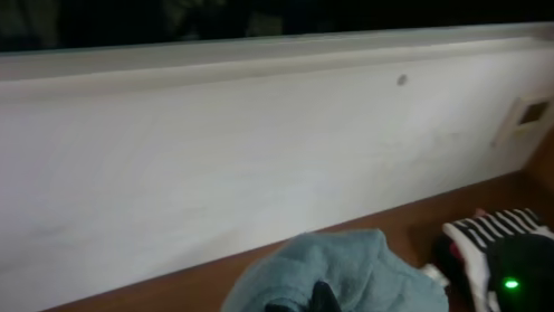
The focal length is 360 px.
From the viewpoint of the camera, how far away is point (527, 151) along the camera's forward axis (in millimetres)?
899

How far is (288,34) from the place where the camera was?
0.491m

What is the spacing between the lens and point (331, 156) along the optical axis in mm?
614

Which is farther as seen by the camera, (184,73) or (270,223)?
(270,223)

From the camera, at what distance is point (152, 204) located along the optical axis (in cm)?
53.4

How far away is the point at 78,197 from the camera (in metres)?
0.480

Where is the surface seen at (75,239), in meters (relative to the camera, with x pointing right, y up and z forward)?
(-0.280, -0.117, 0.522)

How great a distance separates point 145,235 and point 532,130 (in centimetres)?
88.4

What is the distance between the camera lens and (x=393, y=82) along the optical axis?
56.2 centimetres

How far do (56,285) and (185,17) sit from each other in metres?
0.440

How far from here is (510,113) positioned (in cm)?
74.7

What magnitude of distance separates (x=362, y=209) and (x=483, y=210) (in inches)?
10.55

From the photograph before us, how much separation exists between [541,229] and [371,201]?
36.6 cm

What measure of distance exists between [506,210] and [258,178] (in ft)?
1.866

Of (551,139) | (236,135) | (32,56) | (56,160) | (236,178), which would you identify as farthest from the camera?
(551,139)

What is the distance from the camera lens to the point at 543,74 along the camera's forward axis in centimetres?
71.0

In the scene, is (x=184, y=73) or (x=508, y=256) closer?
(x=508, y=256)

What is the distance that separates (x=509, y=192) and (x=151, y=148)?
86.6cm

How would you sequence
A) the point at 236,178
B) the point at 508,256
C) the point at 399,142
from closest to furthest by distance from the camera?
the point at 508,256, the point at 236,178, the point at 399,142

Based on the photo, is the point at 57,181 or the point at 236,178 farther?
the point at 236,178

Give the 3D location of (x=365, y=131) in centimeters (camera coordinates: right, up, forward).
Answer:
(15.1, 4.2, 60.9)

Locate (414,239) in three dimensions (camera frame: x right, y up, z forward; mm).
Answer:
(293, -178, 741)

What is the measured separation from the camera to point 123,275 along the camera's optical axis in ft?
1.984
